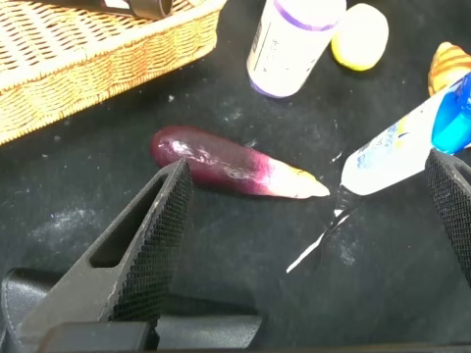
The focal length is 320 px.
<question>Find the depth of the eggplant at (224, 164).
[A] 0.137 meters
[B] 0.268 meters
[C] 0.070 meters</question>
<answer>B</answer>
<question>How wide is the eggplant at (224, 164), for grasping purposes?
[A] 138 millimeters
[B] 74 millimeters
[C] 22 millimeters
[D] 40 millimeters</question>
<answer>D</answer>
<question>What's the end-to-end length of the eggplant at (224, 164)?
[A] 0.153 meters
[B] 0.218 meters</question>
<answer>A</answer>
